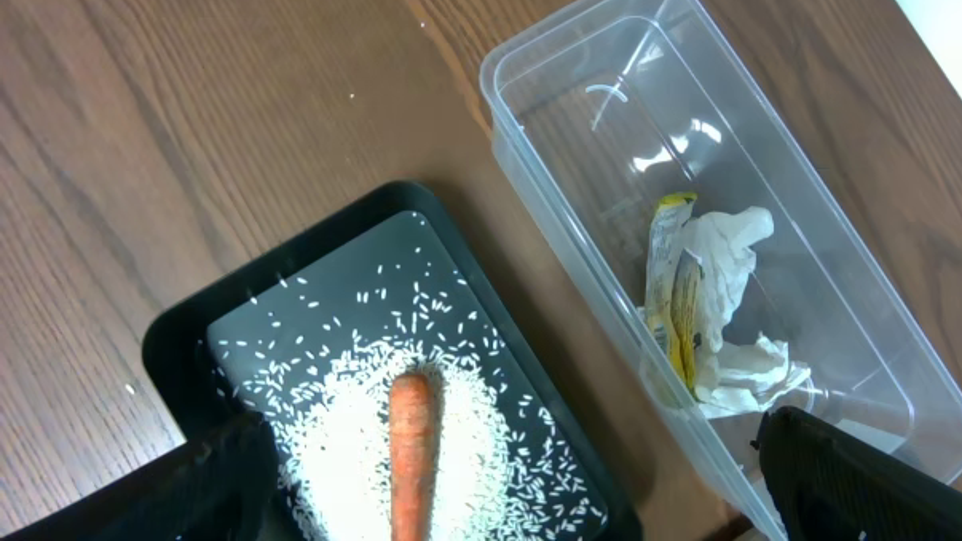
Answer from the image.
> From fingertips to the black tray at pixel (190, 342), what's the distance?
(A) 300 millimetres
(B) 529 millimetres
(C) 932 millimetres
(A) 300 millimetres
> What's the forward offset of the wrapper at pixel (678, 292) from the fingertips along the tool axis?
(A) 42 millimetres
(B) 70 millimetres
(C) 189 millimetres
(D) 115 millimetres
(C) 189 millimetres
> How much does the wrist need to advance for the fingertips to be even with the carrot at pixel (412, 462)?
(A) 40 millimetres
(B) 155 millimetres
(C) 79 millimetres
(B) 155 millimetres
> How far should the hand move laterally to line up with the carrot at pixel (412, 462)?
(A) 61 millimetres left
(B) 61 millimetres right
(A) 61 millimetres left
> Relative to my gripper, is the wrapper at pixel (678, 292) on the left or the right?
(A) right
(B) left
(A) right
